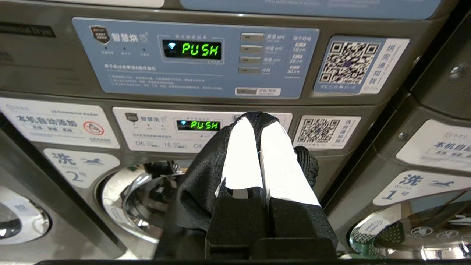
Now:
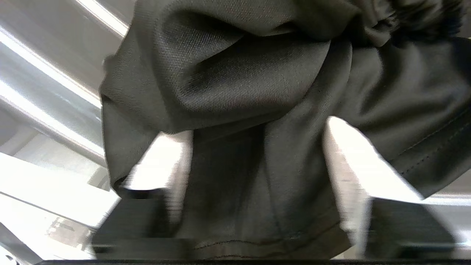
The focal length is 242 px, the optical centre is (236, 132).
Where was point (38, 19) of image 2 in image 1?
out of view
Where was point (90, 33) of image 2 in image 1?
out of view
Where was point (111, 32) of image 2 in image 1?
out of view
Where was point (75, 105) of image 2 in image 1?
out of view
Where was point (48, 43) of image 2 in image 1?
out of view
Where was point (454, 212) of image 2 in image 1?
out of view
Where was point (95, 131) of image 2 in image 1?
out of view
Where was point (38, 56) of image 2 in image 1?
out of view
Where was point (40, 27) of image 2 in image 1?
out of view
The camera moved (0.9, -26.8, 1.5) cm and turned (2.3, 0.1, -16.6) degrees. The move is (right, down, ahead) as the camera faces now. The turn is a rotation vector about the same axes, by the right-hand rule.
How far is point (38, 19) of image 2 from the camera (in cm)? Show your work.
Match in image 1: out of view, so can't triangulate
Depth: about 12.1 cm
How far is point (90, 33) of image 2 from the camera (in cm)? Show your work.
Match in image 1: out of view, so can't triangulate
Depth: about 12.2 cm
